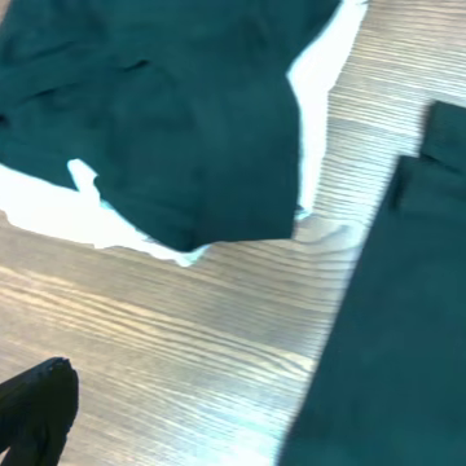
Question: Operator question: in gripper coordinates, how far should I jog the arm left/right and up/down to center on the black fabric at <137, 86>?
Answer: left by 9.3 cm, then up by 3.9 cm

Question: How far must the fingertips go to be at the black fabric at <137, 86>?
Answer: approximately 23.9 cm

